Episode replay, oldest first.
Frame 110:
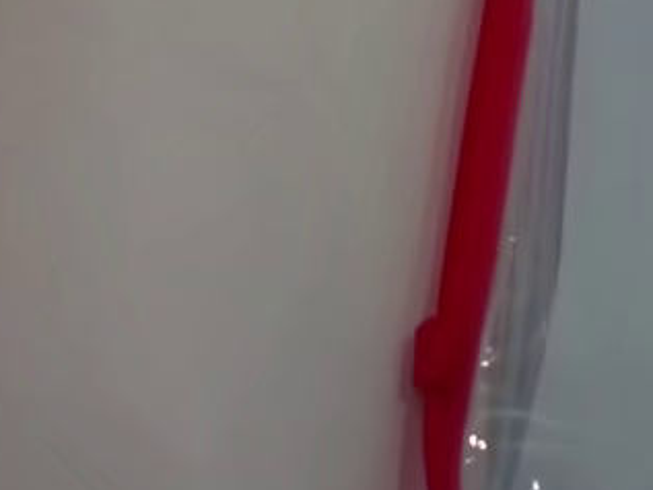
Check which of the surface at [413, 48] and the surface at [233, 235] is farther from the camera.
The surface at [413, 48]
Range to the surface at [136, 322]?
170 millimetres
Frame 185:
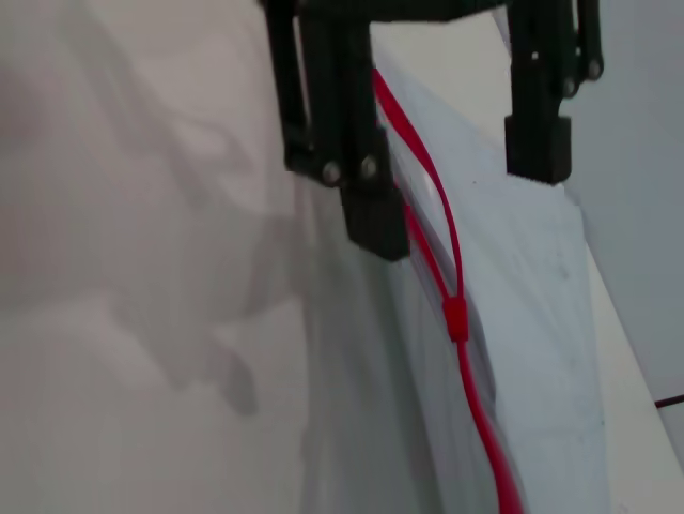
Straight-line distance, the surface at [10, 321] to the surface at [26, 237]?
27 millimetres
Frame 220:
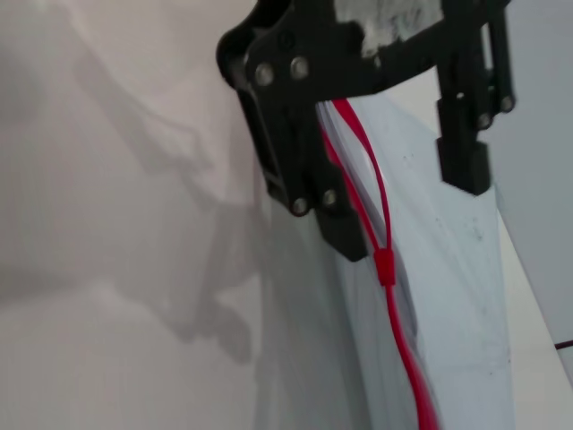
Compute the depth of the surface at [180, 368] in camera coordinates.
209 millimetres
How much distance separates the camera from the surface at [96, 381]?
189 millimetres
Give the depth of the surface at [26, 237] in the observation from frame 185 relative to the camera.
198 millimetres
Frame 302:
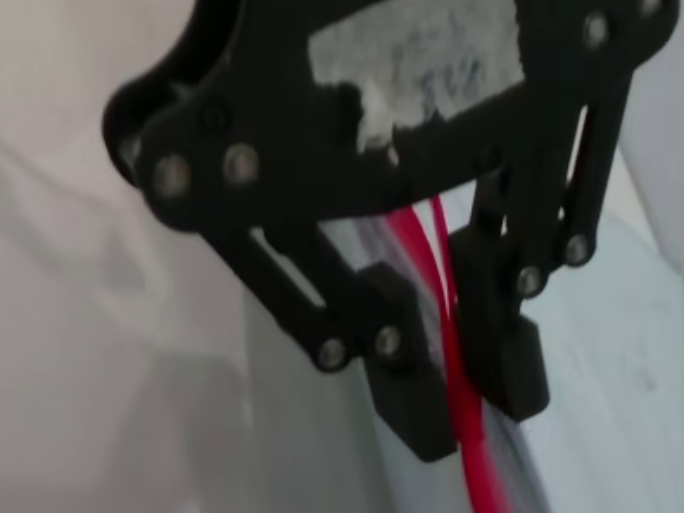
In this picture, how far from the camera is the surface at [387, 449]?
278 millimetres
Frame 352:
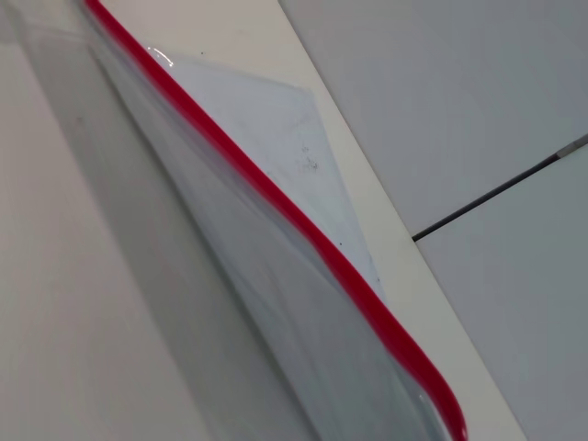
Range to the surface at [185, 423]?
233 millimetres
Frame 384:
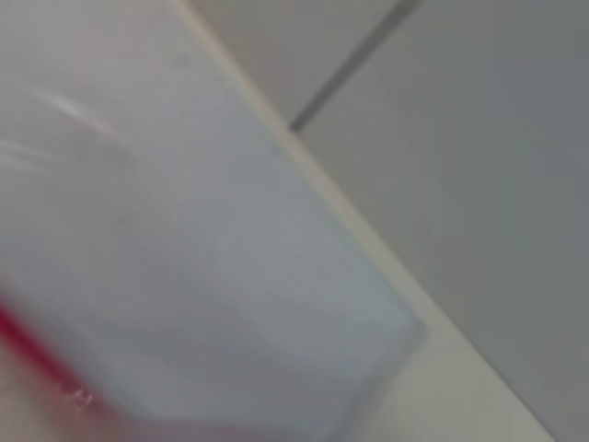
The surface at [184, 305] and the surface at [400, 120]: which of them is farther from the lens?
The surface at [400, 120]
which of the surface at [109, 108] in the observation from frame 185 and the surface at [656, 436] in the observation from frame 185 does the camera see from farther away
The surface at [656, 436] in the observation from frame 185
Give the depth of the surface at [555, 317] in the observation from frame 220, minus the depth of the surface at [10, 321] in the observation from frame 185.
207 millimetres
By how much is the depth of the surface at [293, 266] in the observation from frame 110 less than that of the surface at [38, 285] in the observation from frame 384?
51 millimetres
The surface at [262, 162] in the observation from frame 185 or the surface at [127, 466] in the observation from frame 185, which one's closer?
The surface at [127, 466] in the observation from frame 185
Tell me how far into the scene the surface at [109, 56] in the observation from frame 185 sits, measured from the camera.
242 millimetres
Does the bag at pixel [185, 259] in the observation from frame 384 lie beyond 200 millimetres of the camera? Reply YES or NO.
YES
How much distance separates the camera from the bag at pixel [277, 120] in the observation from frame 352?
368 millimetres
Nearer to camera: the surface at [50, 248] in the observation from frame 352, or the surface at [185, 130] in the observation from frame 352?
The surface at [50, 248] in the observation from frame 352
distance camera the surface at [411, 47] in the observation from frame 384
336 millimetres
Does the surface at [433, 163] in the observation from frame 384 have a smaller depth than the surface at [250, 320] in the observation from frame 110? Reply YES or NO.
NO
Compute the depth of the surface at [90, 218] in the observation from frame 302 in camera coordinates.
253 millimetres
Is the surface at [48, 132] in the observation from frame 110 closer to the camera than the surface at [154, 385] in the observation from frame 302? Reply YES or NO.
YES
